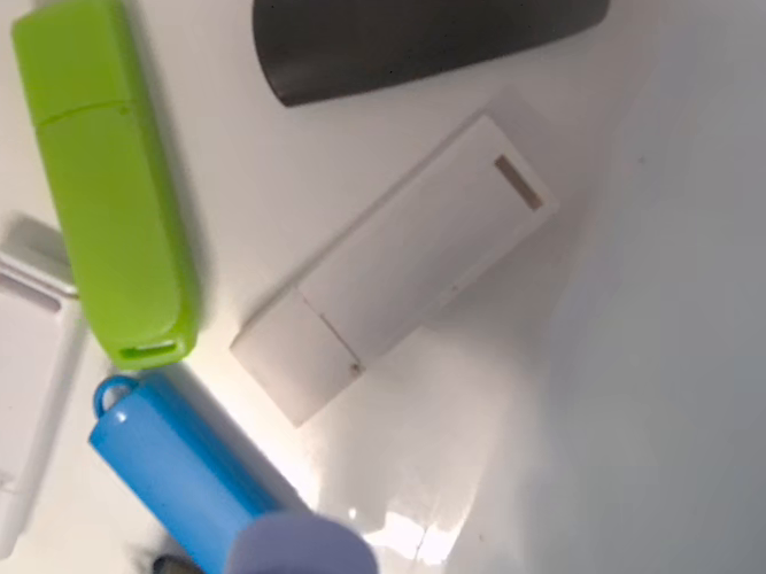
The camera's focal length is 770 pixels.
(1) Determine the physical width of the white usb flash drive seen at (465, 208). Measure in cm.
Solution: Something like 1.9 centimeters.
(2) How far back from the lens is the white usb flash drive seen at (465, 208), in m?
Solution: 0.125 meters, roughly.
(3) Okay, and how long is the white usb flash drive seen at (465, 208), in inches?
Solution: It comes to about 2.2 inches.
